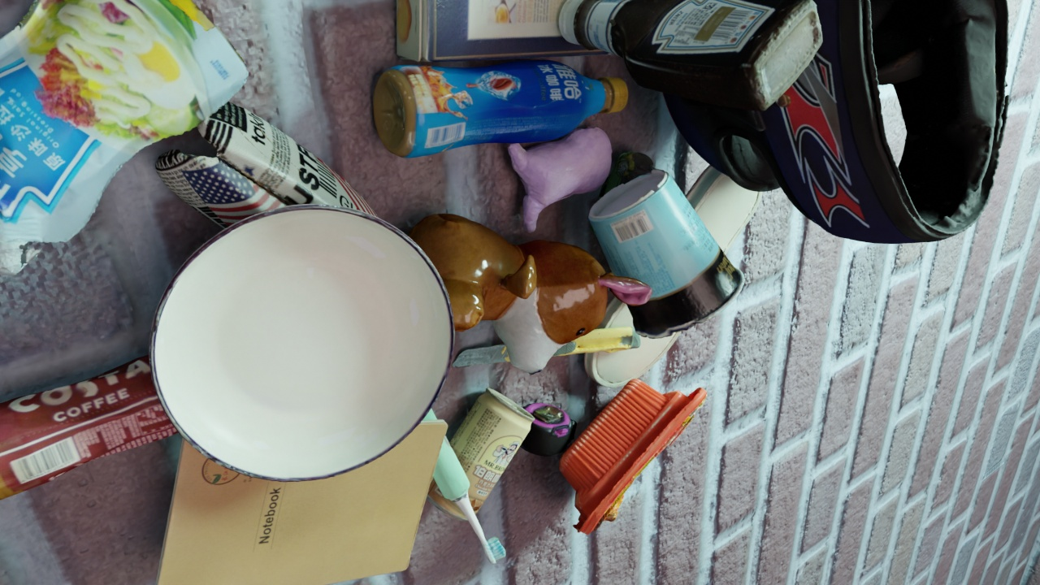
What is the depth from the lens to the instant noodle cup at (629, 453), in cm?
77.9
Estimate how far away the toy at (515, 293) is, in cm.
61.6
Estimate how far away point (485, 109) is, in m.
0.552
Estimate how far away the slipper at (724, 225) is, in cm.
77.1
